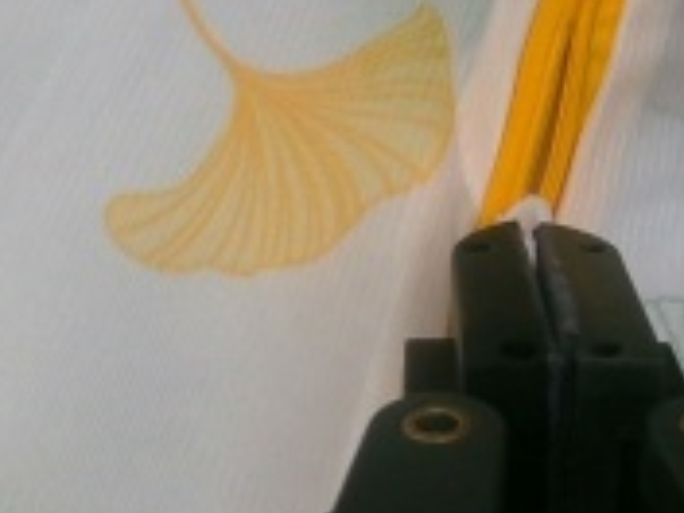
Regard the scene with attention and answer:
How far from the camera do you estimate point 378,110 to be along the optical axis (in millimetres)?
127

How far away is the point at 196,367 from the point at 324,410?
1.8cm

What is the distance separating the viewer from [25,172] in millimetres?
126

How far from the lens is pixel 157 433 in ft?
0.36

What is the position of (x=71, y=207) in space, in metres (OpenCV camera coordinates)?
(-0.036, -0.006, 0.123)

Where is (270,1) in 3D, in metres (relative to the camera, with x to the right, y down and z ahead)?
(-0.010, -0.039, 0.137)

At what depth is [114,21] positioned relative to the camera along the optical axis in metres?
0.14

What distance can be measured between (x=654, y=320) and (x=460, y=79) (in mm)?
46

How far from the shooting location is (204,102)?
0.424 ft

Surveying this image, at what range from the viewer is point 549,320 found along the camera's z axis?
0.08m

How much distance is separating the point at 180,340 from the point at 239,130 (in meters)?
0.03

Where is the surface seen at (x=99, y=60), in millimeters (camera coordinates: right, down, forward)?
(-35, -29, 134)

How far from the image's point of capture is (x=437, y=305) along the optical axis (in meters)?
0.11

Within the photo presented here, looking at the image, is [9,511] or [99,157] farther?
[99,157]

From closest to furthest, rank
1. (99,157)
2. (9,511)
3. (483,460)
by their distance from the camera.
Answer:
(483,460)
(9,511)
(99,157)

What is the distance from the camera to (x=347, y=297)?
0.12 m

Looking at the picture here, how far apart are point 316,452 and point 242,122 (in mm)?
50

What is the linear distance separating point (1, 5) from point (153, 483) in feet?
0.26

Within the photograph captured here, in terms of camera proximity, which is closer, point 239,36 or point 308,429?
point 308,429

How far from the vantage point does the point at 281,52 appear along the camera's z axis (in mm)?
133

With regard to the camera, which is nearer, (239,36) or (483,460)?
(483,460)

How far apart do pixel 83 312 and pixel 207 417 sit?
0.073 feet

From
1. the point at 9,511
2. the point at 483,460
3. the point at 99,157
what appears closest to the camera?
the point at 483,460
